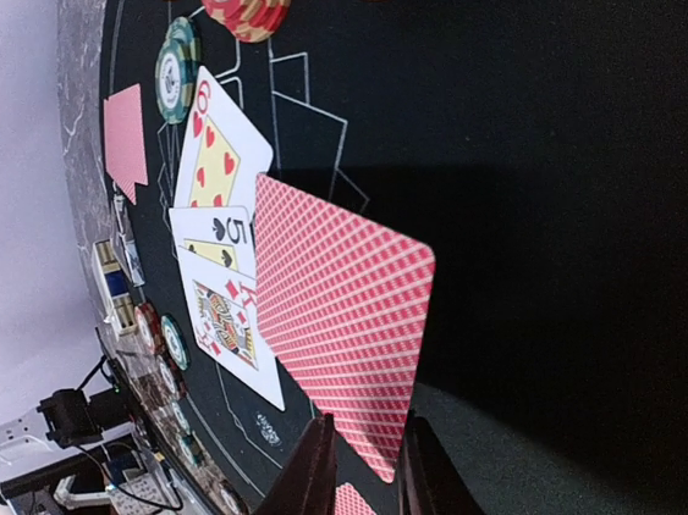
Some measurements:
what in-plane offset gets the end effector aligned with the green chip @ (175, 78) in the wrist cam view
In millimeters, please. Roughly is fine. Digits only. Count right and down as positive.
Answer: [-85, -74]
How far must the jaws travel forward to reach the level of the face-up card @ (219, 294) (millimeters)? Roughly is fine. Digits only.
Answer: 92
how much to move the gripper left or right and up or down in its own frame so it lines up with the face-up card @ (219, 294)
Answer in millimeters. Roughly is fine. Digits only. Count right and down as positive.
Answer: [-70, 24]
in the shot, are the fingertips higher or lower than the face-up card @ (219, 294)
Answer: lower
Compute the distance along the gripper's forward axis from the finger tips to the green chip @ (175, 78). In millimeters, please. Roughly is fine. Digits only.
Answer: 113
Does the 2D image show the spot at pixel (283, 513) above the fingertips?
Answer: no
